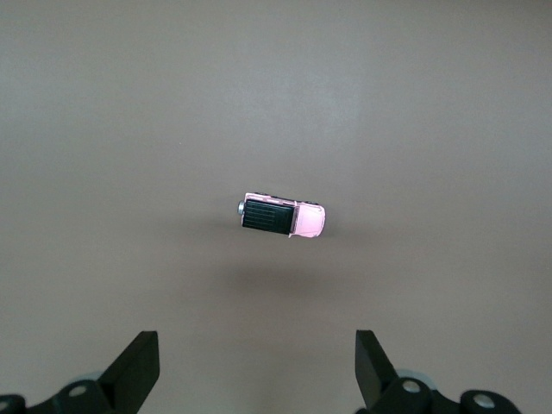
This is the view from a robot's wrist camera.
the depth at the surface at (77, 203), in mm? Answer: It's roughly 536 mm from the lens.
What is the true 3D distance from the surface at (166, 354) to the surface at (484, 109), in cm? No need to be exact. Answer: It's about 65 cm.
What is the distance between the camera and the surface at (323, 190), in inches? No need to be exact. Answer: It's roughly 20 in from the lens.
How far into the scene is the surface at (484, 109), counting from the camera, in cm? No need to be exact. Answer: The depth is 49 cm.
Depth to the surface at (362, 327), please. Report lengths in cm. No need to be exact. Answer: I'd estimate 56 cm.
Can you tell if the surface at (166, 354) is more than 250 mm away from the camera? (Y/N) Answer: Y
